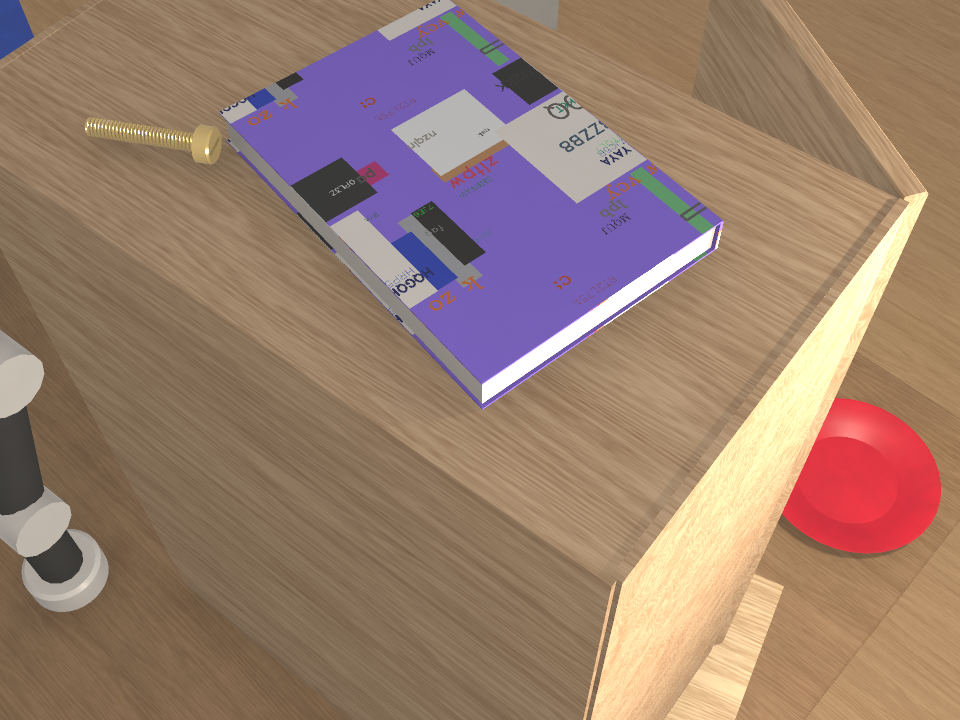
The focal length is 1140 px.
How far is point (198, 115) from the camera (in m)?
0.60
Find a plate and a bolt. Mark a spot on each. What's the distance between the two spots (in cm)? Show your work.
Plate: pixel (865, 482), depth ~ 116.2 cm
Bolt: pixel (194, 142), depth ~ 56.4 cm
Difference across the image ~ 58.5 cm
Depth difference = 116.2 - 56.4 = 59.8 cm
Total distance = sqrt(difference across the image**2 + depth difference**2) = sqrt(58.5**2 + 59.8**2) = 83.7 cm
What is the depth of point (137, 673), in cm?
106.0
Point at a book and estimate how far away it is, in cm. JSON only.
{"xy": [470, 194], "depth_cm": 53.7}
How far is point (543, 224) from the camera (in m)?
0.53
